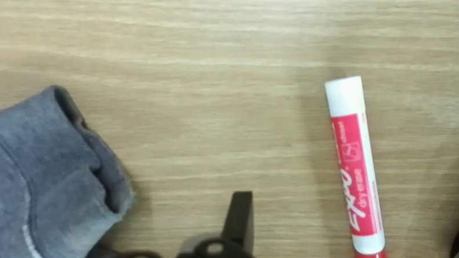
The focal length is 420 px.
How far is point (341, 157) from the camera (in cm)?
21.7
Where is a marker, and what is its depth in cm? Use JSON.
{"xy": [345, 98], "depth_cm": 20.6}
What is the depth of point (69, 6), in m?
0.219
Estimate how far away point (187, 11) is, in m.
0.217
